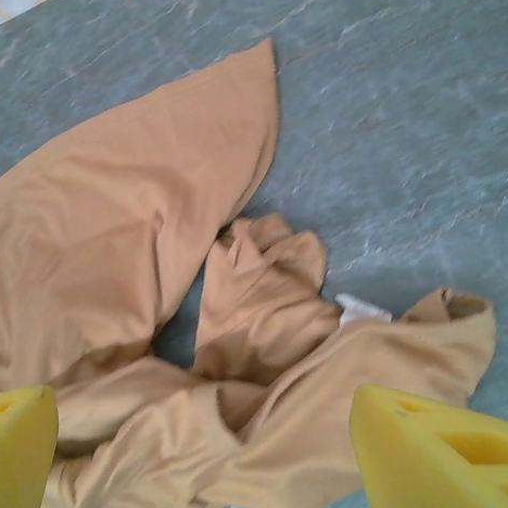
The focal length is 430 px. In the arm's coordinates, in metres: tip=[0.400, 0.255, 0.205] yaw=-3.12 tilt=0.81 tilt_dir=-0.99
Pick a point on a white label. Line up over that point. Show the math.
White label: pixel (360, 307)
Spot straight below the gripper: (342, 363)
Offset right in the picture ~ 0.008 m
Offset up in the picture ~ 0.030 m
Picture right, in the arm's axes = (cos(yaw), sin(yaw)) = (cos(-3.12), sin(-3.12)) = (-1.000, -0.022)
Picture up, in the arm's axes = (-sin(yaw), cos(yaw)) = (0.022, -1.000)
Move = offset right * picture right + offset up * picture up = 0.008 * (-1.000, -0.022) + 0.030 * (0.022, -1.000) = (-0.007, -0.030) m
New position = tip + move = (0.400, 0.255) + (-0.007, -0.030) = (0.393, 0.225) m
Distance to move = sqrt((-0.007)**2 + (-0.030)**2) = 0.031 m
Lined up before moving (within 0.02 m)? 0.031 >= 0.02, so no
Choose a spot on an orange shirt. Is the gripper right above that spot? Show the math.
Orange shirt: pixel (123, 238)
Spot straight below the gripper: (342, 363)
Offset right in the picture ~ -0.174 m
Offset up in the picture ~ 0.092 m
Picture right, in the arm's axes = (cos(yaw), sin(yaw)) = (cos(-3.12), sin(-3.12)) = (-1.000, -0.022)
Picture up, in the arm's axes = (-sin(yaw), cos(yaw)) = (0.022, -1.000)
Move = offset right * picture right + offset up * picture up = -0.174 * (-1.000, -0.022) + 0.092 * (0.022, -1.000) = (0.176, -0.088) m
New position = tip + move = (0.400, 0.255) + (0.176, -0.088) = (0.576, 0.167) m
Distance to move = sqrt(0.176**2 + (-0.088)**2) = 0.197 m
Lined up (within 0.02 m)? 0.197 >= 0.02, so no
